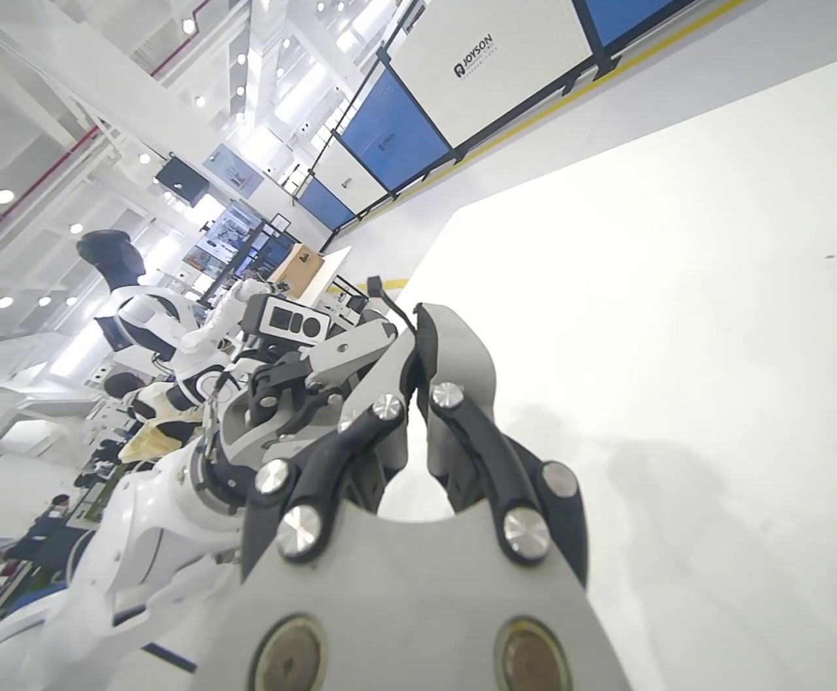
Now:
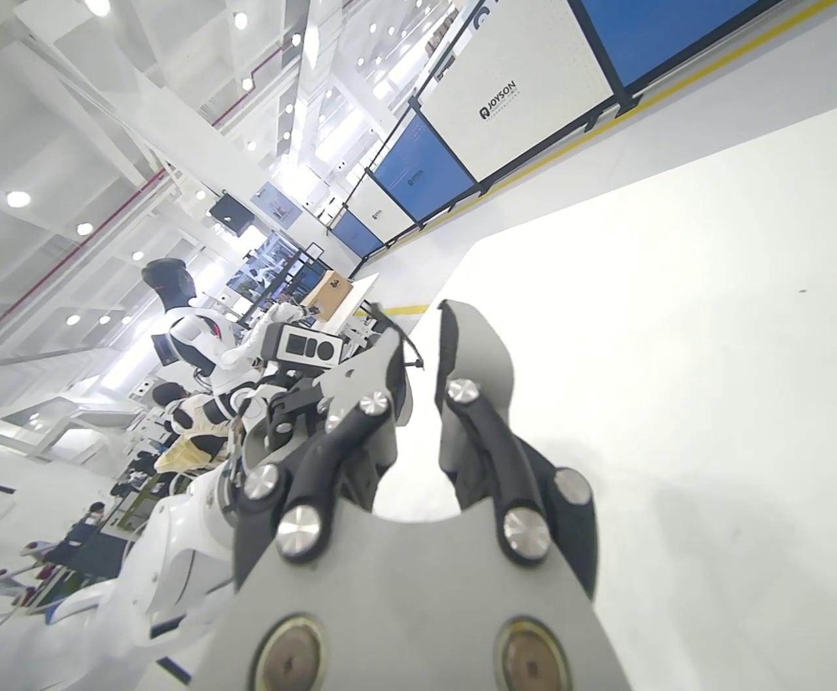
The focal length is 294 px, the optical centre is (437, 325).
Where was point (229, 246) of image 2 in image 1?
[183, 217]
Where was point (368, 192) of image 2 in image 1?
[336, 158]
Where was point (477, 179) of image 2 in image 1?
[452, 145]
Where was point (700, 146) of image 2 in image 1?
[677, 113]
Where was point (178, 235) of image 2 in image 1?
[123, 205]
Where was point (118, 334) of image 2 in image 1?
[63, 316]
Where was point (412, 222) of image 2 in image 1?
[384, 192]
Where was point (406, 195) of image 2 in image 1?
[377, 161]
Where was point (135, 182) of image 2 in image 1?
[62, 142]
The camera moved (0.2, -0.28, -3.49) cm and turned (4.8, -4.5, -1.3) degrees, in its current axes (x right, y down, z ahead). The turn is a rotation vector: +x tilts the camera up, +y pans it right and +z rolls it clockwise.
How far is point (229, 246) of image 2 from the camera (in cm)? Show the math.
Same point in image 1: (183, 217)
Lens distortion: small
Corrected for the turn = (183, 217) rotated by (-4.8, 4.5, 1.3) degrees = (229, 245)
Parallax in y = 245 - 246 = -1 px, too small to triangulate
Estimated depth ≈ 447.8 cm
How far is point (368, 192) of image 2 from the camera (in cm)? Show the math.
Same point in image 1: (336, 158)
Lens distortion: small
Corrected for the turn = (336, 158) rotated by (-4.8, 4.5, 1.3) degrees = (368, 191)
Parallax in y = 191 - 192 = -1 px, too small to triangulate
Estimated depth ≈ 414.8 cm
